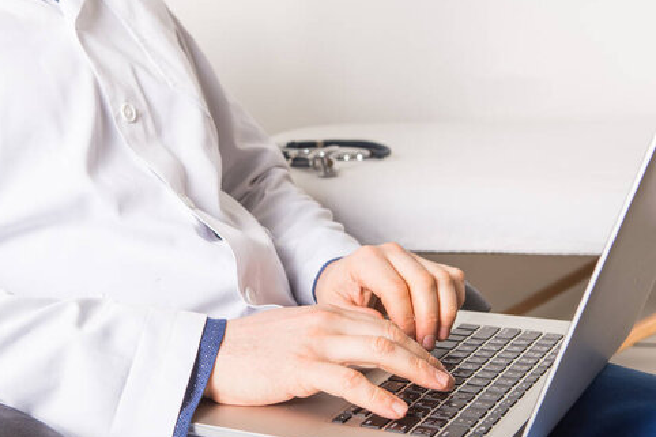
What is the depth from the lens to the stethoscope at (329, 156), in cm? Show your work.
Opposite edges: (282, 153), (391, 153)
Physical span across the line of sight ≈ 24.4 cm
Apparent span = 391 − 282 = 109 px
Focal length ≈ 970 px
Depth = focal length × physical span ÷ apparent span = 970 × 24.4 ÷ 109 = 217.1 cm
